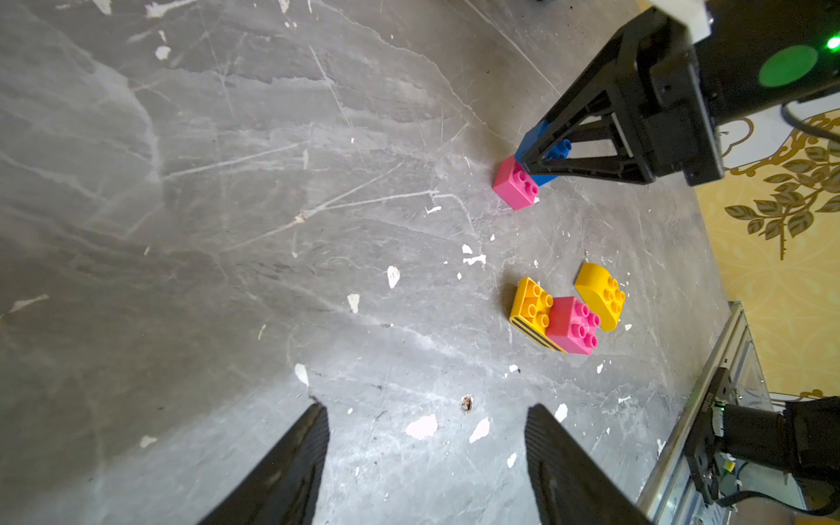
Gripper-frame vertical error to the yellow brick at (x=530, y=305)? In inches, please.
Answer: down by 1.6
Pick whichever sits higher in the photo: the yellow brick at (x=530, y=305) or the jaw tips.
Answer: the yellow brick at (x=530, y=305)
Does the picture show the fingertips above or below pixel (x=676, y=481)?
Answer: above
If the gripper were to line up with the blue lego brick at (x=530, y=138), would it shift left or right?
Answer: right
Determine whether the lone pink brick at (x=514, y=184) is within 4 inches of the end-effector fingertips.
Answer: no
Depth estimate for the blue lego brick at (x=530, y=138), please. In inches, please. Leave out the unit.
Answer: 8.7
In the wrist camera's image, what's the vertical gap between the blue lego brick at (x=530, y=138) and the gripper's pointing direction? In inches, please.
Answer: up by 2.4
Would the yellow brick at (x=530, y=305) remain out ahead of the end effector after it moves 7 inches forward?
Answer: no
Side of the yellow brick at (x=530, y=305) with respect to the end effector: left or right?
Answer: right
